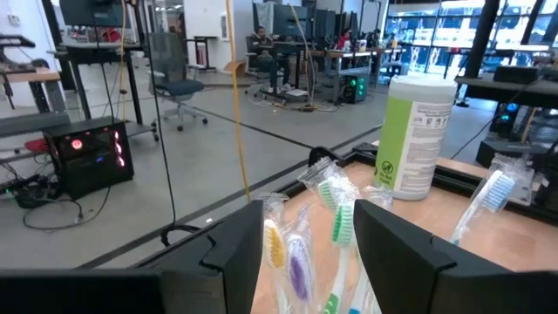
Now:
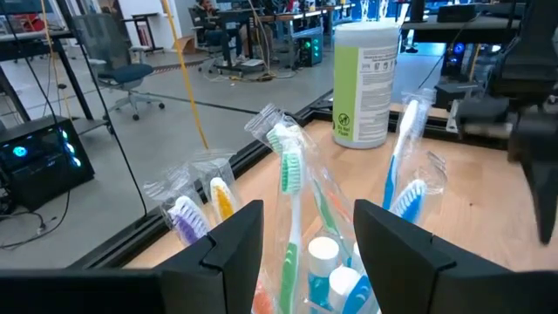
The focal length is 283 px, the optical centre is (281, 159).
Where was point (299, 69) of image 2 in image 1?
[341, 105]
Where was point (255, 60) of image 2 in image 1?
[299, 90]
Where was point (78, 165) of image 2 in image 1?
[122, 164]
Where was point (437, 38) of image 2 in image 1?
[492, 96]
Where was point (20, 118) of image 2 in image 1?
[83, 114]
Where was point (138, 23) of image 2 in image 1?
[198, 44]
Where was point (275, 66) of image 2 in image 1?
[318, 99]
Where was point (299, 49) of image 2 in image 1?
[344, 85]
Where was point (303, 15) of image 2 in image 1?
[353, 54]
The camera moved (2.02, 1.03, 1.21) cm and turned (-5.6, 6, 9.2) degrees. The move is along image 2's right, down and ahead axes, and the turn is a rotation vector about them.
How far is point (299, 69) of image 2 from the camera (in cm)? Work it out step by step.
Match in image 1: (341, 105)
Lens distortion: small
With the camera's turn undone = (341, 105) rotated by (5.6, -6, -9.2) degrees = (300, 70)
Shift in x = 300 − 299 = 1 px, too small to triangulate
Depth by eye ≈ 471.5 cm
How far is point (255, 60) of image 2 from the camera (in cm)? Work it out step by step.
Match in image 1: (299, 90)
Lens distortion: small
With the camera's turn undone = (299, 90) rotated by (5.6, -6, -9.2) degrees = (256, 60)
Shift in x = 256 − 255 = 1 px, too small to triangulate
Depth by eye ≈ 462.4 cm
